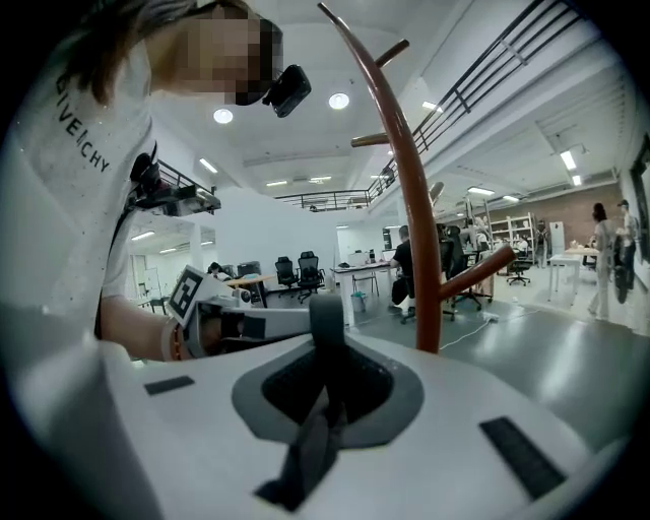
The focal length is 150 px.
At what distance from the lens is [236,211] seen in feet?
15.140

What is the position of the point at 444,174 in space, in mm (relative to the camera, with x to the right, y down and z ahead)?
(2477, -1774, 2538)

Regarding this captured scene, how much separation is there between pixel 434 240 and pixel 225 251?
548.3 centimetres

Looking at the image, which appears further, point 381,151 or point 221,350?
point 381,151

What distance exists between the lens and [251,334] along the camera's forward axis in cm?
13.2

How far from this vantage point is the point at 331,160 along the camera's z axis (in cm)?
703.4

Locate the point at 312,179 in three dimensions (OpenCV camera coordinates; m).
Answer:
(-0.842, -4.487, 8.152)

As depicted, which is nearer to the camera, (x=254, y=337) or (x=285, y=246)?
(x=254, y=337)

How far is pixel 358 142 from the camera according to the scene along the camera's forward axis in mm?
228

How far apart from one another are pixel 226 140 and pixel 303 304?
6921mm

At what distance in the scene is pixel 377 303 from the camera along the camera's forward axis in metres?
2.866

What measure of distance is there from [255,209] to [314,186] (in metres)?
4.996

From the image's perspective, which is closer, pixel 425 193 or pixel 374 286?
pixel 425 193

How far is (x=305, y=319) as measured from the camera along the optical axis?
14.0 cm

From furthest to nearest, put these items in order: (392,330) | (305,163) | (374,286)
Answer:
1. (305,163)
2. (374,286)
3. (392,330)

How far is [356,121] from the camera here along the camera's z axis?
4.672 metres

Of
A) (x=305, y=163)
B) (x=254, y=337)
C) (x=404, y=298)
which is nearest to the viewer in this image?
(x=254, y=337)

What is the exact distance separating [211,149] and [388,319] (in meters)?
7.836

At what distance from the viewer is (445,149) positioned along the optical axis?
2.030m

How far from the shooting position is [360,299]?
246.5 centimetres

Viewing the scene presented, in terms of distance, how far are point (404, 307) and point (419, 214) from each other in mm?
2670

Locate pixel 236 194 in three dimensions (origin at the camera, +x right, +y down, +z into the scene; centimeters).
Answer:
(-316.2, -221.0, 466.0)

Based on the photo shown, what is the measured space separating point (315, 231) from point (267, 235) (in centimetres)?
156.6
